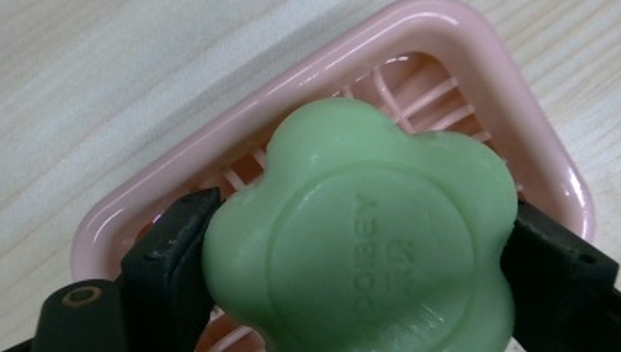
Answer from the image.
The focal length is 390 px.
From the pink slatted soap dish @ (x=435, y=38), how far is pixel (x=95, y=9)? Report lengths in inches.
approximately 4 inches
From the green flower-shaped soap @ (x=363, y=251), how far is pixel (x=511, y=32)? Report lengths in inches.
approximately 4 inches
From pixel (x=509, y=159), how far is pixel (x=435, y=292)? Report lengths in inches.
approximately 2 inches
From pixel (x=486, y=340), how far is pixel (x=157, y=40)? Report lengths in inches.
approximately 5 inches
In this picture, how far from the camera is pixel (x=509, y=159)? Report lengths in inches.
approximately 4 inches
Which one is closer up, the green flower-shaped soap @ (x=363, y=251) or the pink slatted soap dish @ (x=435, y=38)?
the green flower-shaped soap
